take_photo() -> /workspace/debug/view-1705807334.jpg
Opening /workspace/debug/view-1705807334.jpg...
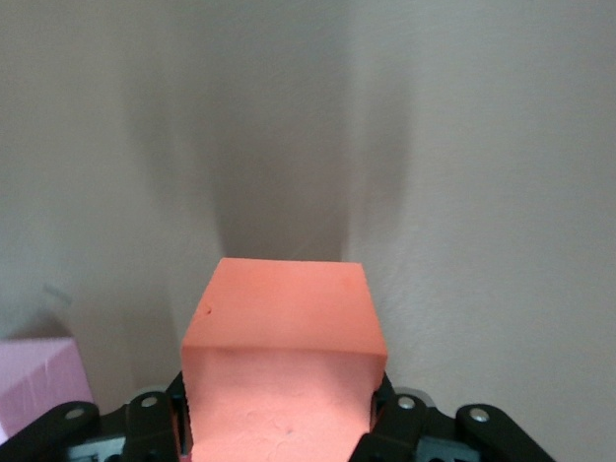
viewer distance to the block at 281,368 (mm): 112
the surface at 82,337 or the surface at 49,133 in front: surface at 49,133
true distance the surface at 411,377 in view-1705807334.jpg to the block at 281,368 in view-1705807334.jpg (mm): 146
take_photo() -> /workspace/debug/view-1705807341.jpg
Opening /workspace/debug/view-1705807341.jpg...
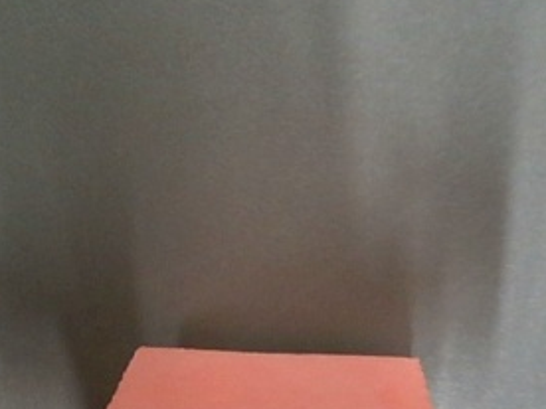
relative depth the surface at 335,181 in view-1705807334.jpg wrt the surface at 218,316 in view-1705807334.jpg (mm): 82
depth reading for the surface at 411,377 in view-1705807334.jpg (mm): 230
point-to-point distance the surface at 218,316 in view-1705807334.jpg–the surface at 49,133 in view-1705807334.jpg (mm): 171
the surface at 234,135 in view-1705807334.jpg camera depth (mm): 203
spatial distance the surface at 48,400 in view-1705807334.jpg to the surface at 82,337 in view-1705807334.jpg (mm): 40
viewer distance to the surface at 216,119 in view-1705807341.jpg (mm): 159
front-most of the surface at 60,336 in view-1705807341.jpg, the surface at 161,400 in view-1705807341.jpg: surface at 161,400 in view-1705807341.jpg
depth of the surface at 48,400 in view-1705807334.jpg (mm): 230
